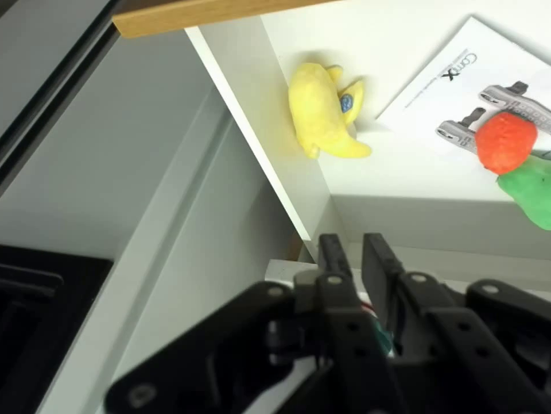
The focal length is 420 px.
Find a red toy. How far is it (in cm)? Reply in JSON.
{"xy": [507, 142], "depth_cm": 36.7}
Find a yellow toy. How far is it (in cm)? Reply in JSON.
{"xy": [318, 112], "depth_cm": 39.3}
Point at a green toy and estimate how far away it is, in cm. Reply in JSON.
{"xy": [547, 189], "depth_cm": 37.5}
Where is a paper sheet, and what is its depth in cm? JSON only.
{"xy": [453, 75], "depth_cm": 36.6}
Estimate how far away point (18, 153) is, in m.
0.67
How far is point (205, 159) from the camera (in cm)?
50.6
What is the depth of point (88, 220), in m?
0.46
